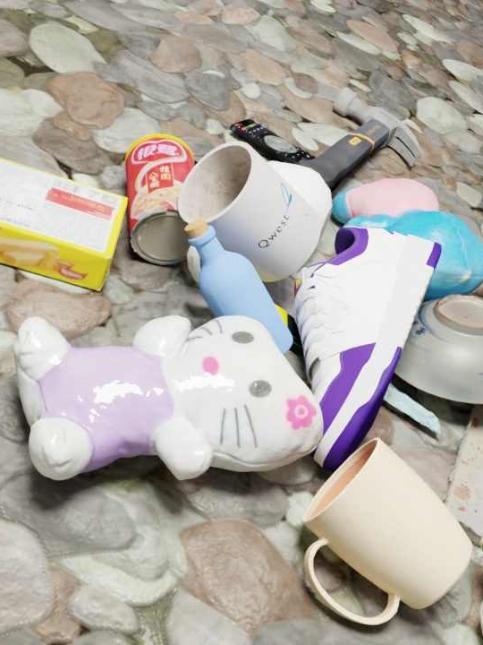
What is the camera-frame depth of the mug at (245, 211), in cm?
71.5
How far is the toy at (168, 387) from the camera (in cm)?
58.5
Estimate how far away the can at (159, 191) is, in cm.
76.8
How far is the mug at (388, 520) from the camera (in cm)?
58.1
